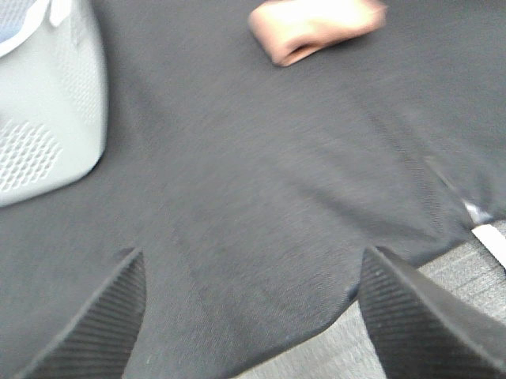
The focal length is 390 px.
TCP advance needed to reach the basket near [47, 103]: 0.26 m
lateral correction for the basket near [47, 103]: Left
